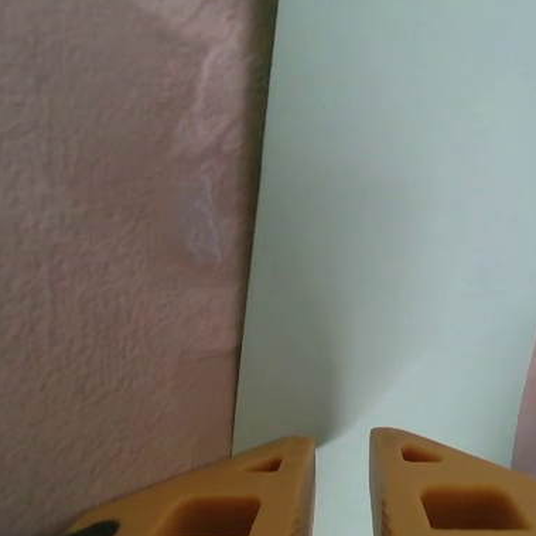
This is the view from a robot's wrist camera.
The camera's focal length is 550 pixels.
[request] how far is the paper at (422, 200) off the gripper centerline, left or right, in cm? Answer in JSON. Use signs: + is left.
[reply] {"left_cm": -1.4}
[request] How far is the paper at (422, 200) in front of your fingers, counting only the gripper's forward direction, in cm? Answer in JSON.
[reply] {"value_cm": 1.5}
